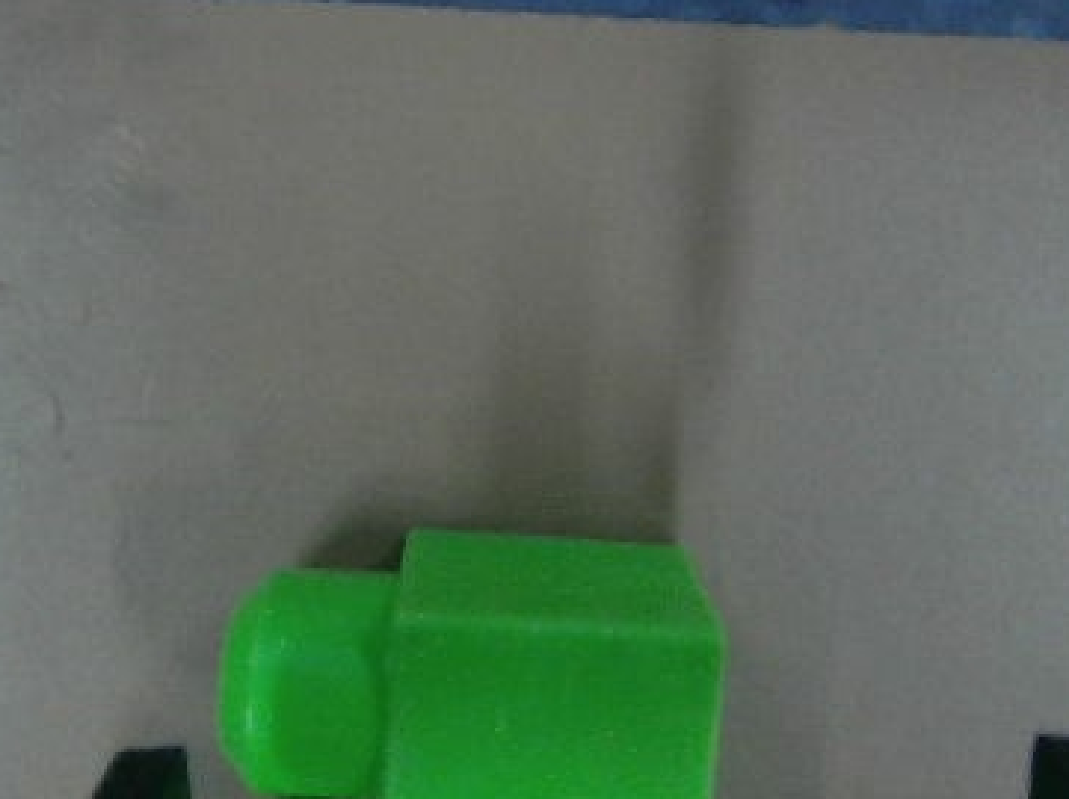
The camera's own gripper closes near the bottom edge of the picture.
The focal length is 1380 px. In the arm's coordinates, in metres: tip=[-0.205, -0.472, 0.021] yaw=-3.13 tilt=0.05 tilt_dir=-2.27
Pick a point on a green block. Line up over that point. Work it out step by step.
Green block: pixel (525, 753)
Where the gripper would land: (601, 773)
Gap right in the picture: about -0.009 m
Gap up in the picture: about 0.005 m
Picture right, in the arm's axes = (cos(yaw), sin(yaw)) = (cos(-3.13), sin(-3.13)) = (-1.000, -0.012)
Picture up, in the arm's axes = (-sin(yaw), cos(yaw)) = (0.012, -1.000)
Move = gap right * picture right + gap up * picture up = -0.009 * (-1.000, -0.012) + 0.005 * (0.012, -1.000) = (0.009, -0.005) m
New position = tip + move = (-0.205, -0.472) + (0.009, -0.005) = (-0.196, -0.477) m
Length of the move = sqrt(0.009^2 + (-0.005)^2) = 0.010 m
Lined up before moving (within 0.02 m)? 0.010 < 0.02, so yes
